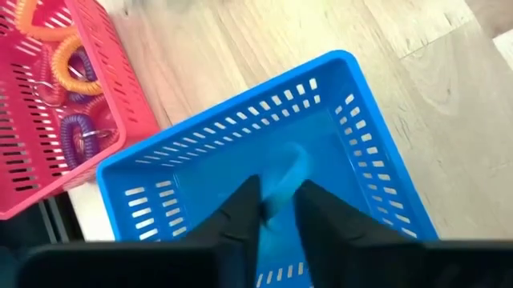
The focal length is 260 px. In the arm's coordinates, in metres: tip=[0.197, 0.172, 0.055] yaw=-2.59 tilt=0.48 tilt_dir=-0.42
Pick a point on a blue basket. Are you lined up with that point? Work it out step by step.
Blue basket: at (224, 140)
Going straight down, the gripper lands at: (299, 173)
Error right in the picture ~ -0.047 m
Error up in the picture ~ 0.022 m
Picture right, in the arm's axes = (cos(yaw), sin(yaw)) = (cos(-2.59), sin(-2.59)) = (-0.852, -0.524)
Picture up, in the arm's axes = (-sin(yaw), cos(yaw)) = (0.524, -0.852)
Move = error right * picture right + error up * picture up = -0.047 * (-0.852, -0.524) + 0.022 * (0.524, -0.852) = (0.052, 0.006) m
New position = tip + move = (0.197, 0.172) + (0.052, 0.006) = (0.249, 0.178) m
Distance to move = sqrt(0.052**2 + 0.006**2) = 0.052 m
Lined up (within 0.02 m)? 0.052 >= 0.02, so no
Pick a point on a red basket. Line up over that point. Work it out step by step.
Red basket: at (120, 104)
Going straight down, the gripper lands at: (299, 173)
Error right in the picture ~ -0.100 m
Error up in the picture ~ 0.043 m
Picture right, in the arm's axes = (cos(yaw), sin(yaw)) = (cos(-2.59), sin(-2.59)) = (-0.852, -0.524)
Picture up, in the arm's axes = (-sin(yaw), cos(yaw)) = (0.524, -0.852)
Move = error right * picture right + error up * picture up = -0.100 * (-0.852, -0.524) + 0.043 * (0.524, -0.852) = (0.108, 0.016) m
New position = tip + move = (0.197, 0.172) + (0.108, 0.016) = (0.305, 0.188) m
Distance to move = sqrt(0.108**2 + 0.016**2) = 0.109 m
Lined up before moving (within 0.02 m)? 0.109 >= 0.02, so no
